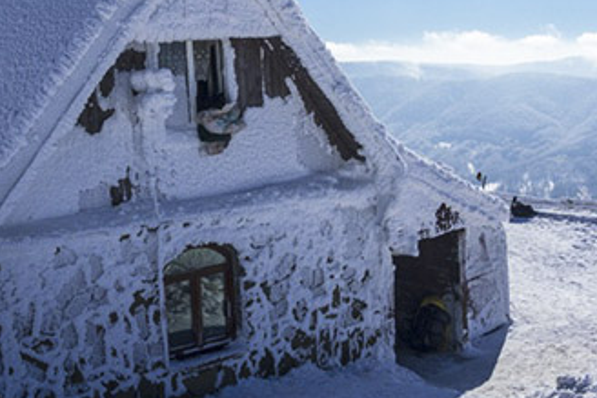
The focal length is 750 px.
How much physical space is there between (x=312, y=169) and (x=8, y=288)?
4386 mm

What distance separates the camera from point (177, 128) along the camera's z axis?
9.68 m

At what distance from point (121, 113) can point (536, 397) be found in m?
6.15

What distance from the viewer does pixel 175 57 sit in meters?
9.53

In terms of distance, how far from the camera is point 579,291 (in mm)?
16691

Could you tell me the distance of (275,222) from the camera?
10.3m

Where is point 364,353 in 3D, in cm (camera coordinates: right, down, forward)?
(102, 235, 1143)

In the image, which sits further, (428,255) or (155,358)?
(428,255)

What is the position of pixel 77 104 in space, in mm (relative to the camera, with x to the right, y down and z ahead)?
(-2374, -1028, 8272)

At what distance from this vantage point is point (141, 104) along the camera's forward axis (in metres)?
9.06

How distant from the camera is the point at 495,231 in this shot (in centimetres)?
1372

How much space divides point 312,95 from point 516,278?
29.8ft

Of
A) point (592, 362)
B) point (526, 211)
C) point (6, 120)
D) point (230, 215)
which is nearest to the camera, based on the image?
point (6, 120)

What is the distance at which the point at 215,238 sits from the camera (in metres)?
9.83

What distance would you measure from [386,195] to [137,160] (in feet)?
12.4

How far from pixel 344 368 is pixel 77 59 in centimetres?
585

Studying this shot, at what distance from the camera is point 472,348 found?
13.2m

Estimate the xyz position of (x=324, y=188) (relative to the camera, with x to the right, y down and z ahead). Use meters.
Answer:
(0.38, -0.16, 10.57)

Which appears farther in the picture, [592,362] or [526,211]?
[526,211]

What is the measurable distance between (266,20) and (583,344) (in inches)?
308

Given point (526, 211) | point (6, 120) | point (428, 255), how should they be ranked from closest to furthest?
point (6, 120) < point (428, 255) < point (526, 211)

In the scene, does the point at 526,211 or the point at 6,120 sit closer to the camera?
the point at 6,120

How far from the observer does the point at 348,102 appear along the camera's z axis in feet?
33.9
